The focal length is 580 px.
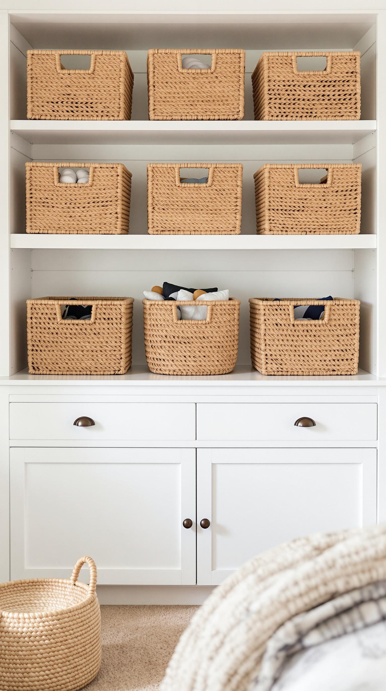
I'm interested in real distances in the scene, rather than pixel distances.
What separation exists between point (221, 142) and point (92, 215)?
0.63 metres

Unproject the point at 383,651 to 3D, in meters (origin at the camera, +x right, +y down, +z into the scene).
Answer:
(0.16, 0.26, 0.48)

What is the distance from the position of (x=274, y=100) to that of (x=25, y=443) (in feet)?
4.87

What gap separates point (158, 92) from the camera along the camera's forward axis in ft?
6.64

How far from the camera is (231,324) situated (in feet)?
6.75

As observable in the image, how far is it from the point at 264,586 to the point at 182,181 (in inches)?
69.1

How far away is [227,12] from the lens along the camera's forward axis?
78.2 inches

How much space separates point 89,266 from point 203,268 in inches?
18.7

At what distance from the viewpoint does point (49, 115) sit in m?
2.04

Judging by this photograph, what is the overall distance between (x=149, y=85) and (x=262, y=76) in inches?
15.9

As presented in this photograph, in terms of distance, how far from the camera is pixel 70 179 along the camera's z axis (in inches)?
81.0

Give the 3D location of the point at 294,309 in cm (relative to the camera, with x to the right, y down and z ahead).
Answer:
(37, -13, 212)

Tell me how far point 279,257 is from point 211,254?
28cm

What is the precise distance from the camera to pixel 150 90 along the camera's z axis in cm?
204

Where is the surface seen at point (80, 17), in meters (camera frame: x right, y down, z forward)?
(-0.39, -1.14, 2.01)

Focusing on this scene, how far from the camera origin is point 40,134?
2.12 meters

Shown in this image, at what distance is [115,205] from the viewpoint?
2.05m

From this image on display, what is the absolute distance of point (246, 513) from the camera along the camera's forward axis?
2.00 meters
